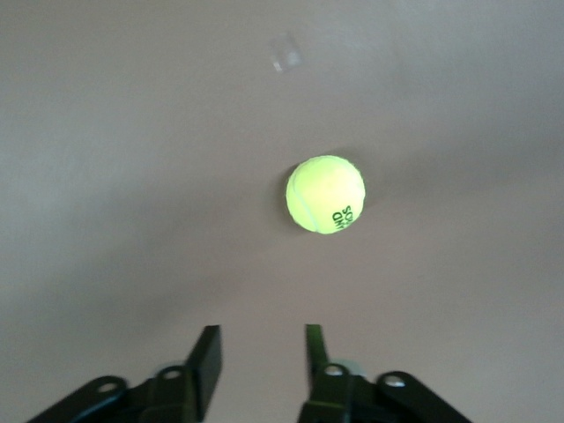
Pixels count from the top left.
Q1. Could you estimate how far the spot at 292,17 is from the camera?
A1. Estimated at 11.4 inches.

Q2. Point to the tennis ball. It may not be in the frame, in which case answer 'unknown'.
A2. 325,195

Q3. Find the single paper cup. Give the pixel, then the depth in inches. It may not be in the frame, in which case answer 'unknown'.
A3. unknown

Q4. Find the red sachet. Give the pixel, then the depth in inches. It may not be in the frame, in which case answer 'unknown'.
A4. unknown

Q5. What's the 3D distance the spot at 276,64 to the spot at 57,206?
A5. Straight line: 9.4 inches.

